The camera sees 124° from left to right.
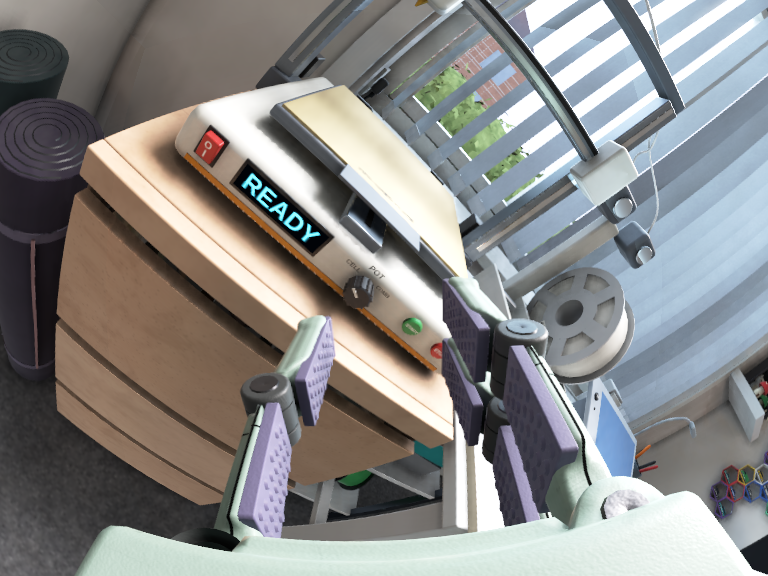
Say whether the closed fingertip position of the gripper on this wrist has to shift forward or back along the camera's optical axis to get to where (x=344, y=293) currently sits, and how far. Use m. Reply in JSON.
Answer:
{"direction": "forward", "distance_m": 0.150}

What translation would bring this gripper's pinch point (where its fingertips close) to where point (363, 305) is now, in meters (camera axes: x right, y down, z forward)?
(-0.018, -0.010, 0.154)

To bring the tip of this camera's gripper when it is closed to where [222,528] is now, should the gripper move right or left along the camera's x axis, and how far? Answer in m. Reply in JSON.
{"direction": "left", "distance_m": 0.032}

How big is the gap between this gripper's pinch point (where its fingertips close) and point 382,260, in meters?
0.17

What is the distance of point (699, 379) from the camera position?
1039mm

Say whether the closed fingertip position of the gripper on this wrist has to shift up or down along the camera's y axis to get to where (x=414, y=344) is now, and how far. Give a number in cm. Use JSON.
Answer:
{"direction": "down", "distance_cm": 2.9}

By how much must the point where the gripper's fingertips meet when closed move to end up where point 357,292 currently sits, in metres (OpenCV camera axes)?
(-0.023, -0.021, 0.147)

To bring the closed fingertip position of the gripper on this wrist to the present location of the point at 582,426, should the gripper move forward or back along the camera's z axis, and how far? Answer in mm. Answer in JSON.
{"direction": "back", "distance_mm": 71}

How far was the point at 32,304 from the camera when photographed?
14.31 inches

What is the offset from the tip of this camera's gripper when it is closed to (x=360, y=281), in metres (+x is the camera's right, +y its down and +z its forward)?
(-0.020, -0.029, 0.150)

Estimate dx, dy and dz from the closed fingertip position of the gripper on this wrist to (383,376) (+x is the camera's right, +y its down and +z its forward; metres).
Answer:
(-0.002, 0.053, 0.175)

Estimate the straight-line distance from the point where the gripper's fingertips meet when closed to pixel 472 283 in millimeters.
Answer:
40

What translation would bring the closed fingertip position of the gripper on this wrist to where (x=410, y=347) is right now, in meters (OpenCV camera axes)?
(0.023, 0.032, 0.200)

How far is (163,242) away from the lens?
0.22m

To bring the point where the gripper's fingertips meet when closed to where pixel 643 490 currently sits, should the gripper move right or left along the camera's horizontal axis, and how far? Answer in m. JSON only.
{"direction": "right", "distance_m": 0.035}

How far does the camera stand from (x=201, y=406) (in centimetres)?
34.5

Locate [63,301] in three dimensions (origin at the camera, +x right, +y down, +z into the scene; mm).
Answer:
(-356, 15, 279)

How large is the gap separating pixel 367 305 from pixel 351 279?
0.03 m

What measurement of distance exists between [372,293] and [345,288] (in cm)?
2.2

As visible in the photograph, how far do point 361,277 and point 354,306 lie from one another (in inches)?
0.95
